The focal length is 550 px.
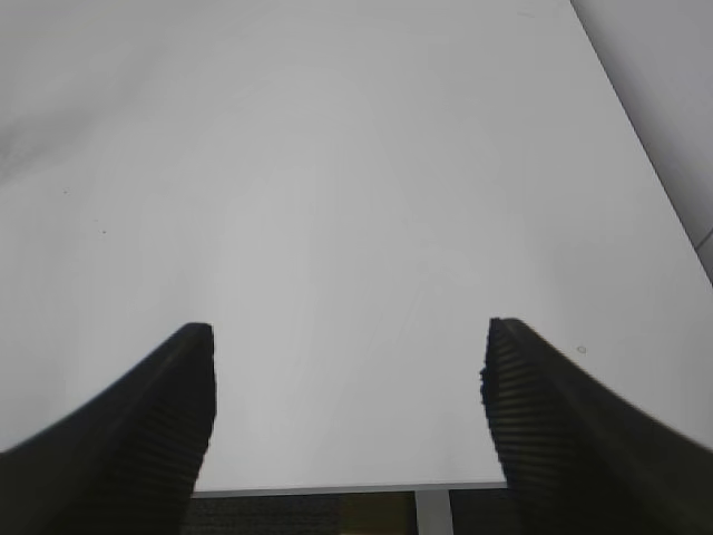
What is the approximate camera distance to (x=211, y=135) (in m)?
0.501

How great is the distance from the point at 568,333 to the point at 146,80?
448 mm

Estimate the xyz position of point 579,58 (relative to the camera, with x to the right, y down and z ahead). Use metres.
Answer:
(0.242, -0.207, 0.604)

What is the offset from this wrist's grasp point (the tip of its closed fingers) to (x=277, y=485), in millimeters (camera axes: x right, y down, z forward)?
(-48, 119, 212)

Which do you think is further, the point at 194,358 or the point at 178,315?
the point at 178,315

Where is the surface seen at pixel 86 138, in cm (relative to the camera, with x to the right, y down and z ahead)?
(-24.2, -9.6, 48.9)

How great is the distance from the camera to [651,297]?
0.425m

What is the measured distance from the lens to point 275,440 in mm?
347

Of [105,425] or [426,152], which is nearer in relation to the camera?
[105,425]

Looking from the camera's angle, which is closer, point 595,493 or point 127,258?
point 595,493

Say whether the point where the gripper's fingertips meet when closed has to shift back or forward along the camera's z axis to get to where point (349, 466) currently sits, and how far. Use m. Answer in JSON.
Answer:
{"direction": "forward", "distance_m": 0.220}

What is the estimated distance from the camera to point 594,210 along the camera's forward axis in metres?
0.475

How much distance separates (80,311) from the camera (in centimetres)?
39.1

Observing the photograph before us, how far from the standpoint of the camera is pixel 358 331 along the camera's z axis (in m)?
0.395

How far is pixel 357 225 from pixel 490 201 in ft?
0.396

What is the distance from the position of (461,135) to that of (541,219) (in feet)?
0.377

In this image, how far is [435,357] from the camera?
387mm

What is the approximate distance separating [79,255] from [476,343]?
0.998ft

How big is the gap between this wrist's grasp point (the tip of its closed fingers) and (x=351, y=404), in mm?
255

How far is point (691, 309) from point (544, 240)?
118 mm

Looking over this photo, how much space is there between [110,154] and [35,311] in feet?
0.512

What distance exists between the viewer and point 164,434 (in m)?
0.091

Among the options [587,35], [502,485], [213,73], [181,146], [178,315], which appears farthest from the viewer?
[587,35]

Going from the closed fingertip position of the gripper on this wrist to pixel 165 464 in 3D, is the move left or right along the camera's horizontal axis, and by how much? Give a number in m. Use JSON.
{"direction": "left", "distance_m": 0.031}

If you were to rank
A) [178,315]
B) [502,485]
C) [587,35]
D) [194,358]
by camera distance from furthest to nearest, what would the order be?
1. [587,35]
2. [178,315]
3. [502,485]
4. [194,358]

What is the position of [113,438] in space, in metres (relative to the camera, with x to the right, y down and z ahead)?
(-0.034, 0.026, 0.076)

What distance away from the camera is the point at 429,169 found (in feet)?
1.614
